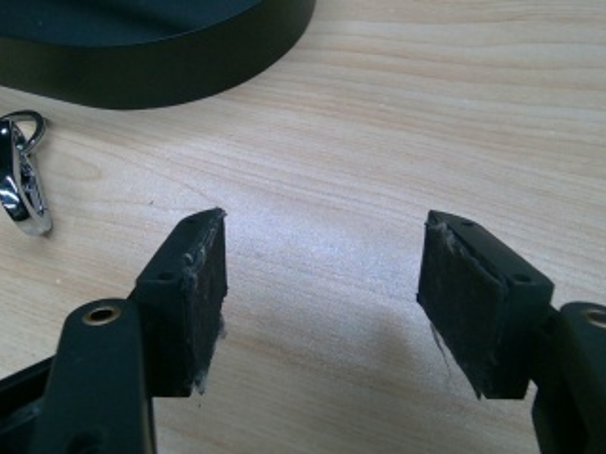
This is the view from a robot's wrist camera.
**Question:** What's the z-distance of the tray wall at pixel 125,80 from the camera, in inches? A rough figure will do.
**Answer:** Around 6 in.

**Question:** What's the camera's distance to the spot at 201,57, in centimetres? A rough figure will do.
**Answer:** Around 15 cm.

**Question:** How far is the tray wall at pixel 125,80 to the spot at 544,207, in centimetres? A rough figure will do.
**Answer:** Around 15 cm.

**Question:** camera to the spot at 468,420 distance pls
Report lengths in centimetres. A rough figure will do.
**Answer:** Around 11 cm.

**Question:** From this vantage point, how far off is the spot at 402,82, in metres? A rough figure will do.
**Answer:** Around 0.17 m.

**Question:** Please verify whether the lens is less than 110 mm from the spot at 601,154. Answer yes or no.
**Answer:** No.

